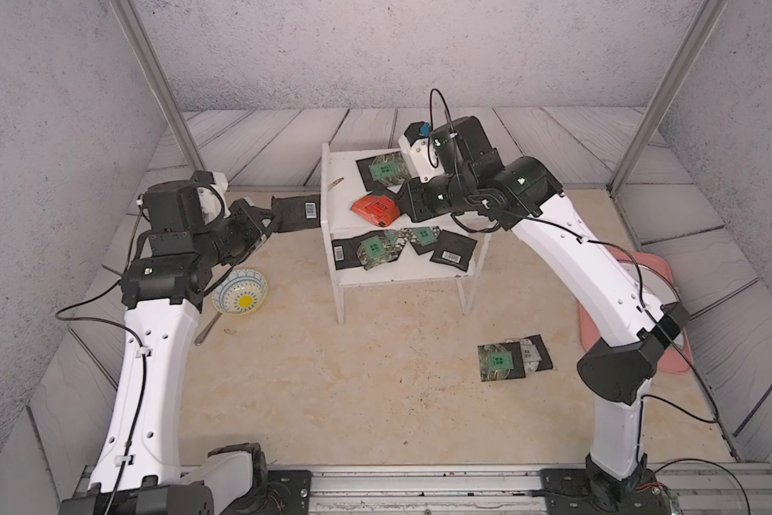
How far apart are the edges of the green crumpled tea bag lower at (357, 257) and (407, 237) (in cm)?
11.4
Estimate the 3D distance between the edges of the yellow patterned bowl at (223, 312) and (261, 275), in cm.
11.6
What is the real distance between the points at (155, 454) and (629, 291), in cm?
50.7
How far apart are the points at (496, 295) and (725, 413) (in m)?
0.505
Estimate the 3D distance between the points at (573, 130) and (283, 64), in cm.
75.5
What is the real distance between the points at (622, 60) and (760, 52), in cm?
25.4
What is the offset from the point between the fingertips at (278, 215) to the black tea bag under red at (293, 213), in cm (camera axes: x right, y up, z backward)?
2.5, 0.5, -0.2
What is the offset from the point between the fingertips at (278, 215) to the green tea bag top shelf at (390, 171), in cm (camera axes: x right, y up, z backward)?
19.0, 8.3, -6.9
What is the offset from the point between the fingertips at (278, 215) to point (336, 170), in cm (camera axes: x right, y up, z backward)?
8.7, 8.7, -9.0
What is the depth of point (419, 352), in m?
0.922
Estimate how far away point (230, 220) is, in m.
0.628
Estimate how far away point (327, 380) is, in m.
0.885
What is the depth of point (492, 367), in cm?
88.8
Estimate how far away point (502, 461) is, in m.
0.783
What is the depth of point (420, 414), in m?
0.840
